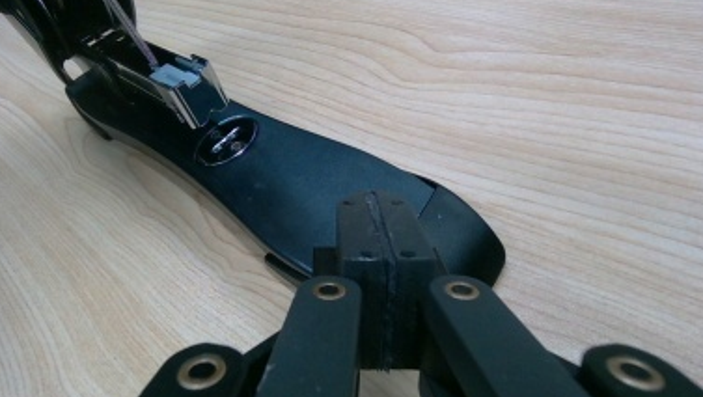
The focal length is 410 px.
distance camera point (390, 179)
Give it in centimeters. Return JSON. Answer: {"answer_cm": 11.5}
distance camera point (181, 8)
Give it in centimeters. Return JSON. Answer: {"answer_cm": 29.7}
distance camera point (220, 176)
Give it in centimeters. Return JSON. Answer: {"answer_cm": 14.8}
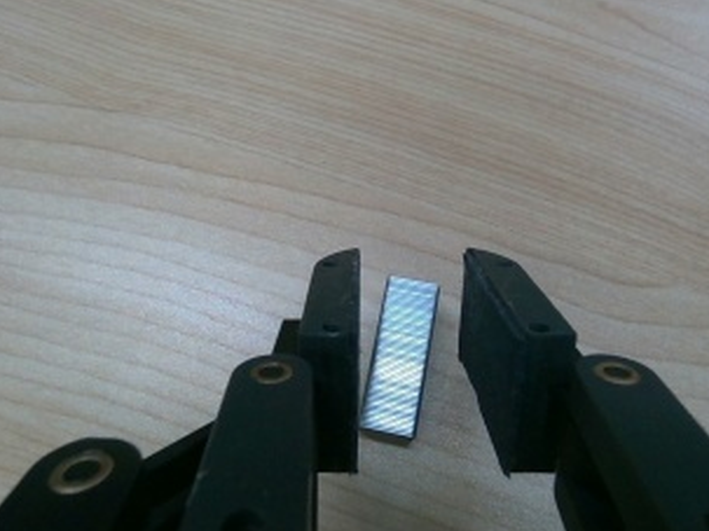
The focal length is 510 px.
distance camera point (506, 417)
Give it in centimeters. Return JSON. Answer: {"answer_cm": 7.6}
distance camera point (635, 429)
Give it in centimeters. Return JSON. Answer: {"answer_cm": 5.8}
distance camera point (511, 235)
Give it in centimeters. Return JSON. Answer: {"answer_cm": 13.5}
